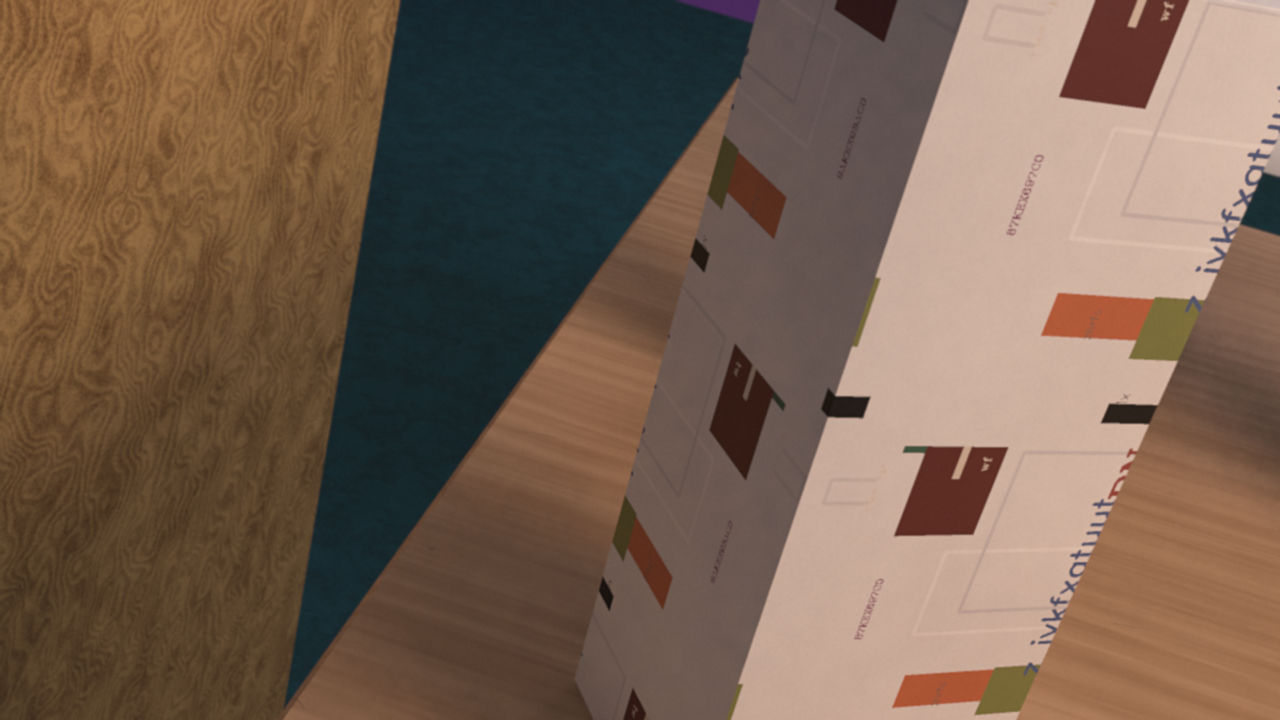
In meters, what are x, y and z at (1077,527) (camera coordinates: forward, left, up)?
(0.299, -0.089, -0.034)

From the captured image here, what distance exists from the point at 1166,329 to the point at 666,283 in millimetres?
333

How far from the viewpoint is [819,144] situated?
0.266m

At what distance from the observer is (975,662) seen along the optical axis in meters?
0.309

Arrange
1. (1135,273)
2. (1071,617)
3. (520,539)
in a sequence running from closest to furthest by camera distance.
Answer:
(1135,273) → (520,539) → (1071,617)

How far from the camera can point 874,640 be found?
29.4cm

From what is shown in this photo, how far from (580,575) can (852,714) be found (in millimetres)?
118

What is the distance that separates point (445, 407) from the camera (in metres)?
2.137

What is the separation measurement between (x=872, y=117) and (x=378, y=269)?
7.548ft

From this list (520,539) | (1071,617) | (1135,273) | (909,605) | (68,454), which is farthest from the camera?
(68,454)

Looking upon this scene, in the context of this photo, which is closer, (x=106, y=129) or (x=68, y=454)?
(x=106, y=129)

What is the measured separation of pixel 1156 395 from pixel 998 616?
5.6cm

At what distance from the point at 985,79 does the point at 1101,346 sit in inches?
2.60

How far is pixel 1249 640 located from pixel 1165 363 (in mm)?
213

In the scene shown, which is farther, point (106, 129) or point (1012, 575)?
point (106, 129)

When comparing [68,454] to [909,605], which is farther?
[68,454]

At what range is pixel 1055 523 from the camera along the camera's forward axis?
0.296 metres

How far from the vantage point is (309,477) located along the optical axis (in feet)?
3.585

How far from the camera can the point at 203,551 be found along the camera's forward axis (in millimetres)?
921

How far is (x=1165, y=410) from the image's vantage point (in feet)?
1.984

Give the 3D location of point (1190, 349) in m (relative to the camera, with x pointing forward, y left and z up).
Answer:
(0.676, -0.254, 0.005)

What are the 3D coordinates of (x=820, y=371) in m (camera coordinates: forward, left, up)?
(0.263, -0.032, -0.002)

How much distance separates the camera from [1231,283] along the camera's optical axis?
2.558 feet
